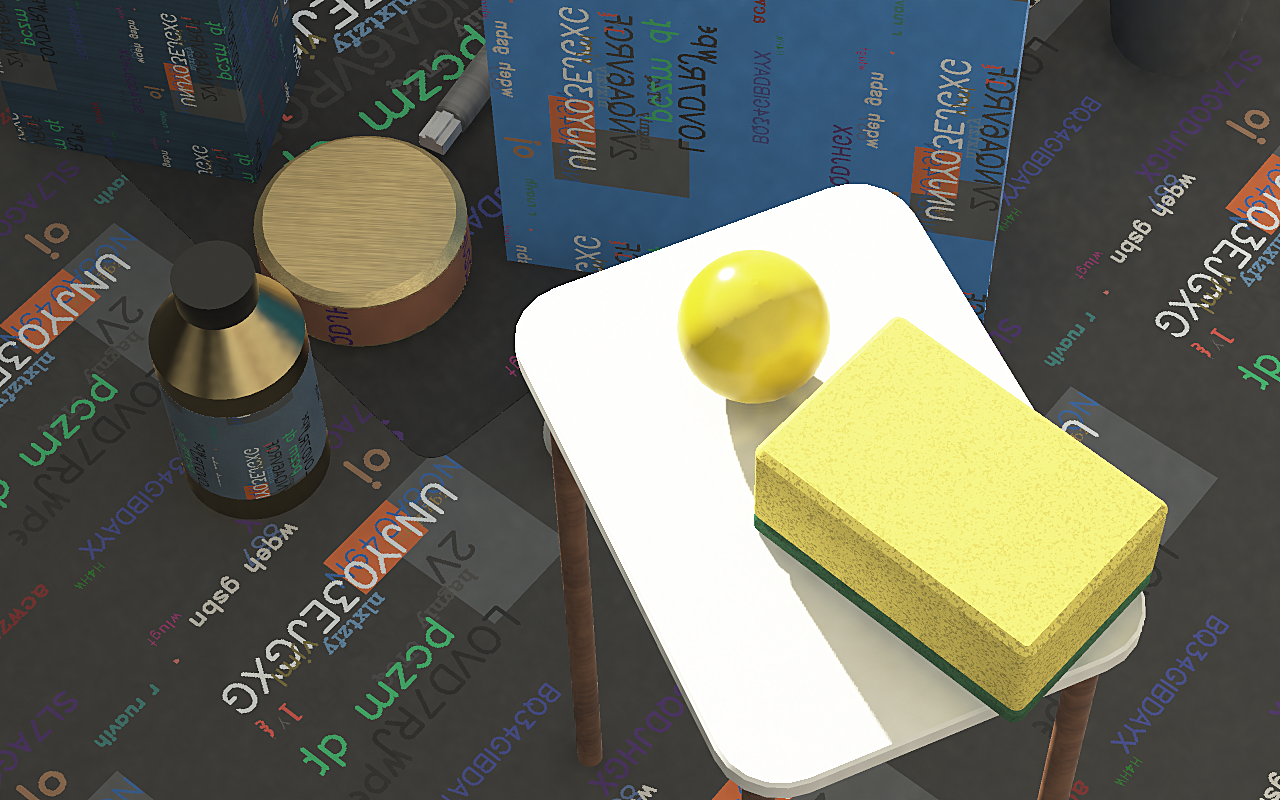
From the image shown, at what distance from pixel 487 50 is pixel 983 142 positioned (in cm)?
18.5

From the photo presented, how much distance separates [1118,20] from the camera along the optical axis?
1.22 m

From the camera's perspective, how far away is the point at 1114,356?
1148 mm

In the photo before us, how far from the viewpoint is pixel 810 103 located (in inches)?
41.60

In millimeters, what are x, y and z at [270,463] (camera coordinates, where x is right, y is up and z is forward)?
(-138, -24, 1085)

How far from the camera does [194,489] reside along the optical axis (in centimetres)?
111.6

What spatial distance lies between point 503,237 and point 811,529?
1.444ft

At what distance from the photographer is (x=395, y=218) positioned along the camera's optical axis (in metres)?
1.15

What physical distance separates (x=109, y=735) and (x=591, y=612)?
21.2 cm

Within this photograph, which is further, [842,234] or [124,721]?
[124,721]

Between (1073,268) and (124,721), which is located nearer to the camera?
(124,721)

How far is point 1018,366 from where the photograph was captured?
114.6 centimetres

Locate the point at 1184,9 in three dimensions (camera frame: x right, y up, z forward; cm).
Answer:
(22.1, 15.9, 117.8)

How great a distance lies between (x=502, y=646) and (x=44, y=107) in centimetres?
30.7

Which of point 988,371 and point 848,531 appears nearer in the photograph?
point 848,531

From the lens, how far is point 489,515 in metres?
1.11

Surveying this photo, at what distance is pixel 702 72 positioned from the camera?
1054 mm
